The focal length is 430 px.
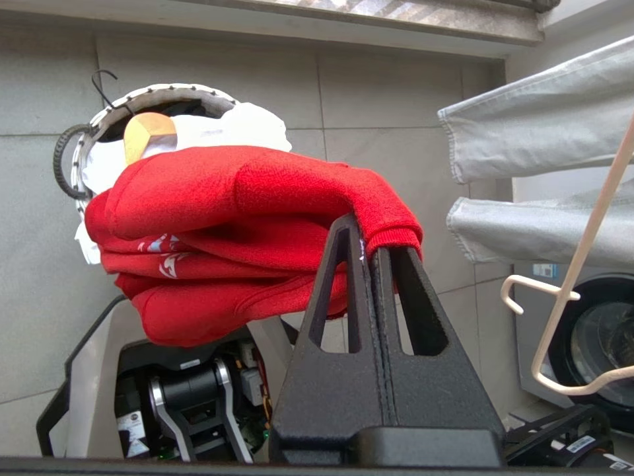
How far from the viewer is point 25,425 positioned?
3.615 feet

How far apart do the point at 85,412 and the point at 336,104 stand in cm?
111.3

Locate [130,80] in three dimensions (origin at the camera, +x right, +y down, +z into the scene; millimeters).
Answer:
(-501, -424, 1164)

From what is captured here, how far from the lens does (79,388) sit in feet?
3.000

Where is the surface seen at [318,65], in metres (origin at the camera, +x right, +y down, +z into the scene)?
(0.007, -0.560, 1.393)

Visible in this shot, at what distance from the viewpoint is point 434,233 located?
164.0 cm

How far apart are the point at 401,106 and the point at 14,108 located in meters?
1.163

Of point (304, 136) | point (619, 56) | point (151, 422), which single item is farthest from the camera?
point (304, 136)

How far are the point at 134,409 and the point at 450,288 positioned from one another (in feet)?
3.946

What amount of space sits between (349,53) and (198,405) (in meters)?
1.164

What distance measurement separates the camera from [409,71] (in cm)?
154.6

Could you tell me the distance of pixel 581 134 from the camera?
774mm

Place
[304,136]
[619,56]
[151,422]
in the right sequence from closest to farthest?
[619,56] < [151,422] < [304,136]

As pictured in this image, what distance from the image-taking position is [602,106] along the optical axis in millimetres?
732

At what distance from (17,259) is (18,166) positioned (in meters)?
0.230

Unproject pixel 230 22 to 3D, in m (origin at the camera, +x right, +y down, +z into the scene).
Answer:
(-0.234, -0.583, 1.166)

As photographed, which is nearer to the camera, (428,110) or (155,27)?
(155,27)

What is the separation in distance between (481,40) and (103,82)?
46.00 inches

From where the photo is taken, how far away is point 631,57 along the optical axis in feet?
2.209

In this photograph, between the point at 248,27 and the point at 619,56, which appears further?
the point at 248,27

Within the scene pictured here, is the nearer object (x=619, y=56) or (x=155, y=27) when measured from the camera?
(x=619, y=56)

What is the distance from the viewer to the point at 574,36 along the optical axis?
4.562 feet

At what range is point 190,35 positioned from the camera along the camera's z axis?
1.209 metres
